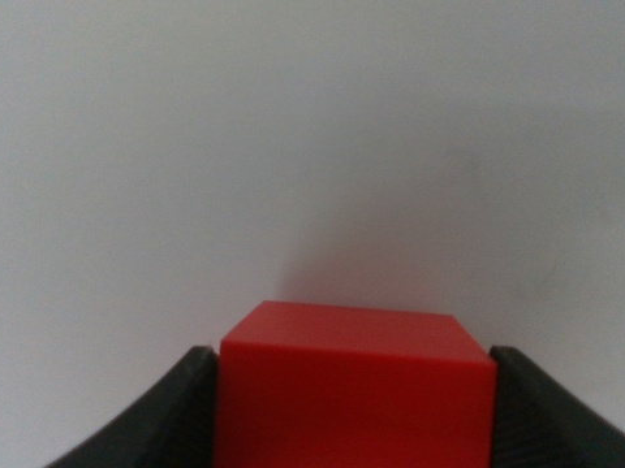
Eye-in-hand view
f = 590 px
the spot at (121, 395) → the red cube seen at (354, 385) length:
94 mm.
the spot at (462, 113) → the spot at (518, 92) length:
16 mm.
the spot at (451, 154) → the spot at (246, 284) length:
68 mm.
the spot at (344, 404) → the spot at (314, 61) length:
99 mm.
